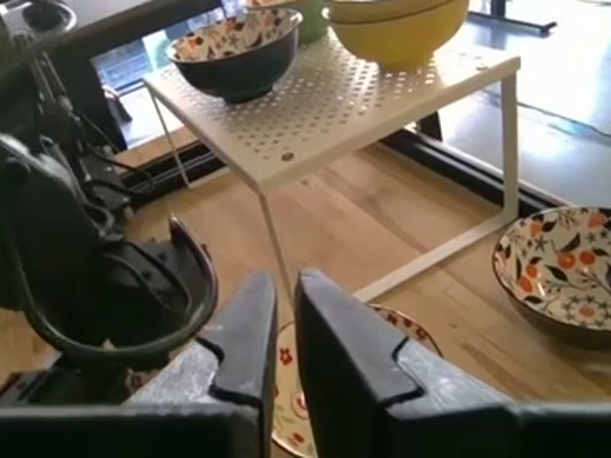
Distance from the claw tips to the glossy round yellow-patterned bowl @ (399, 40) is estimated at 34.9 centimeters.
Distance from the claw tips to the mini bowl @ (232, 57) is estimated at 34.6 centimeters.
